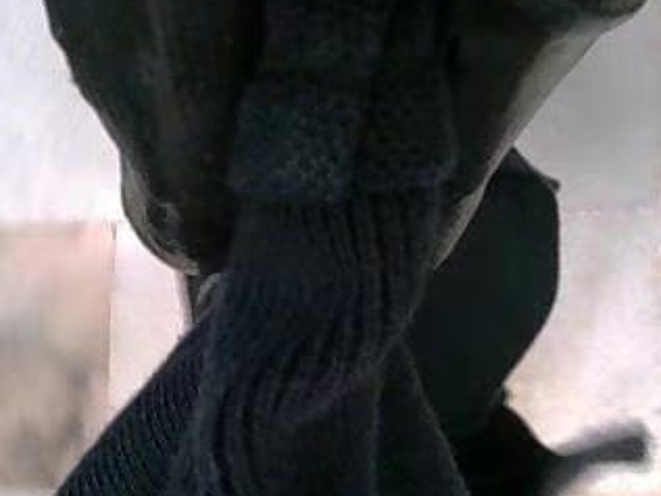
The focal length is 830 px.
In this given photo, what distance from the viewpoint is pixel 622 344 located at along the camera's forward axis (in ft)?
2.372

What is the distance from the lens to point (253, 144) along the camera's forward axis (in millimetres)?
61

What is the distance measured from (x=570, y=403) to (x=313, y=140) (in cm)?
72.4

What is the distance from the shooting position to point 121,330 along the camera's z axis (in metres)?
0.801

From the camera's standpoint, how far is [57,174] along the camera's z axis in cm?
78.4

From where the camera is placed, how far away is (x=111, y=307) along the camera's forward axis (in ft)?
2.622

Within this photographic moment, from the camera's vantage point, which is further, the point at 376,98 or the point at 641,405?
the point at 641,405

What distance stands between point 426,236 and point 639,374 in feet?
2.363

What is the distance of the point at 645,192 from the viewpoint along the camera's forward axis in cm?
67.4

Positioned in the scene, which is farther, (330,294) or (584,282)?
(584,282)

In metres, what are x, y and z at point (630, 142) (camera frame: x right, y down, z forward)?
(0.230, -0.080, 0.665)

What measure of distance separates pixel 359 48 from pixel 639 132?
2.142 feet

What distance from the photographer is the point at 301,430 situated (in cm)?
6.0

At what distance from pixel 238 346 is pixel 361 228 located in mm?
13

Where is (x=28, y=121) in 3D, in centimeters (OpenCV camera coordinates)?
(-28.7, -12.0, 78.1)

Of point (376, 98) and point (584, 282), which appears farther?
point (584, 282)

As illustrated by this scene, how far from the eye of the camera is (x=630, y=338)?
0.721 metres

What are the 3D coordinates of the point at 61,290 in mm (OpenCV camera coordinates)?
(-267, 42, 806)

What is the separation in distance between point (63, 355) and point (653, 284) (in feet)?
1.817

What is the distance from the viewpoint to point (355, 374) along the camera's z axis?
0.198 ft
